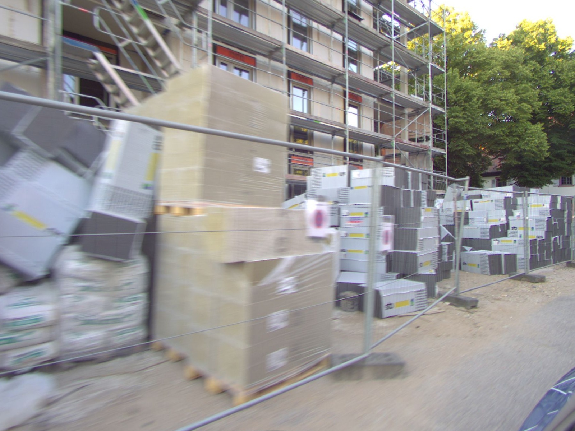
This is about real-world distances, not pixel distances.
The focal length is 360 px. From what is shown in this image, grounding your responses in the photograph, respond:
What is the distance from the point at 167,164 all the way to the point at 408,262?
470 centimetres

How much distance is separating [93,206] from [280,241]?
2125mm

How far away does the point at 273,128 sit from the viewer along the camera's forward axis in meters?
4.06

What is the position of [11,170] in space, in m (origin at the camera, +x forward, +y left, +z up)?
(3.80, 3.02, 0.48)

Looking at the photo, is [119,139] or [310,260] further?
[310,260]

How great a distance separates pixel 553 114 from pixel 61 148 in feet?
131

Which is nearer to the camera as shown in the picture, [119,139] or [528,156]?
[119,139]

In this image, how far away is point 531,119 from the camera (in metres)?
31.2

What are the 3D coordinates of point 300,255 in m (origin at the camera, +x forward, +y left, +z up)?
(5.71, -0.21, -0.62)

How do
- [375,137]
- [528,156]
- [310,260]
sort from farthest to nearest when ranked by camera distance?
[528,156] → [375,137] → [310,260]

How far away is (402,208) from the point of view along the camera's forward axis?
23.5 feet

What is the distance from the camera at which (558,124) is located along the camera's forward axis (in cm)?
3232

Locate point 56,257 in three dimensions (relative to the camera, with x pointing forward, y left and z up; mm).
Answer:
(3772, 2496, -433)

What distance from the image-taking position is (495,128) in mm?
27167

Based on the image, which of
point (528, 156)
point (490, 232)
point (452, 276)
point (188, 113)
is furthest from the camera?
point (528, 156)

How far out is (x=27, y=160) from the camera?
3.92 m

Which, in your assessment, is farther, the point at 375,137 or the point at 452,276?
the point at 375,137

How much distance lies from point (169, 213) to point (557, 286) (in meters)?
7.85

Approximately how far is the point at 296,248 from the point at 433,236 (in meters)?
2.98

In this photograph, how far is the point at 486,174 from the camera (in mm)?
46842

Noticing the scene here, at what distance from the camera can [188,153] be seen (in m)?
3.64

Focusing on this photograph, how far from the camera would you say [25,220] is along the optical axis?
12.3ft

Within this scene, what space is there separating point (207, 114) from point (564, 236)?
10763 millimetres
